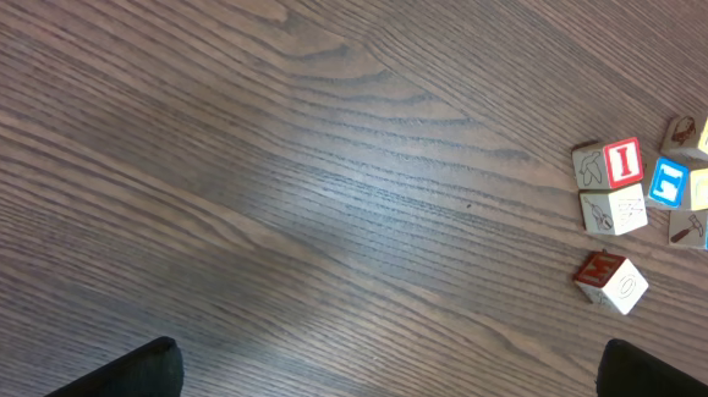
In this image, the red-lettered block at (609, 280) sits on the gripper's right.
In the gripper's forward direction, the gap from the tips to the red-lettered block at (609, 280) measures 0.158 metres.
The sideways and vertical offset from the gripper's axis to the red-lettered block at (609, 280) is 0.157 metres right and 0.086 metres down.
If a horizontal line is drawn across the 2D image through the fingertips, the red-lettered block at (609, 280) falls above it.
